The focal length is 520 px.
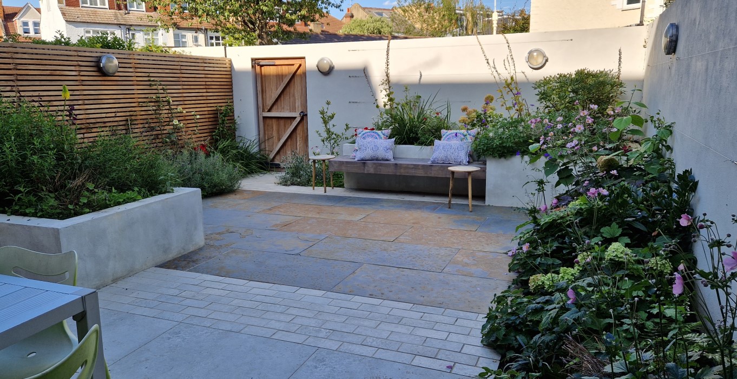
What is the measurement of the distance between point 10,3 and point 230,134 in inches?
1646

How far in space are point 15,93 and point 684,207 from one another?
6.73 metres

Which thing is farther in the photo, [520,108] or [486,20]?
[486,20]

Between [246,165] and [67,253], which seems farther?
[246,165]

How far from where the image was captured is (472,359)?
271 cm

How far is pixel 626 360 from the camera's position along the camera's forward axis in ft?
6.10

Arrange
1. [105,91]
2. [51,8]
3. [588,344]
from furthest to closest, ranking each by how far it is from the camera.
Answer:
[51,8]
[105,91]
[588,344]

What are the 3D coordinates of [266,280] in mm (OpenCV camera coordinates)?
(-791, 707, 4023)

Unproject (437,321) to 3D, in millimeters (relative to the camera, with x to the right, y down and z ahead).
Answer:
(428, 818, 3221)

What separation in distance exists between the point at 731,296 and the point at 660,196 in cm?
119

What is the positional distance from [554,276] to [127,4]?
31538mm

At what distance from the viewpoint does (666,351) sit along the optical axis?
6.26 ft

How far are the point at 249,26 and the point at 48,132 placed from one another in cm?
1139

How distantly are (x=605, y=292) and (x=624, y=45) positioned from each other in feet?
19.9

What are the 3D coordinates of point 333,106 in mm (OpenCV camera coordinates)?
(-632, -1481, 9250)

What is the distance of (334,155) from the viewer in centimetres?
856

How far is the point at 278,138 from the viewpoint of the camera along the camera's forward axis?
9945 millimetres

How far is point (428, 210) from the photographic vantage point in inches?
253

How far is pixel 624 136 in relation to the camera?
6.22 m

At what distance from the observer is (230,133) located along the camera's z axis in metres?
9.78

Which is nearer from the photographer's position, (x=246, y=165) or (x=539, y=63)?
(x=539, y=63)

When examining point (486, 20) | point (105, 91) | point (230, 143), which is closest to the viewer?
point (105, 91)

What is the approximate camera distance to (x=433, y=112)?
8.28 meters
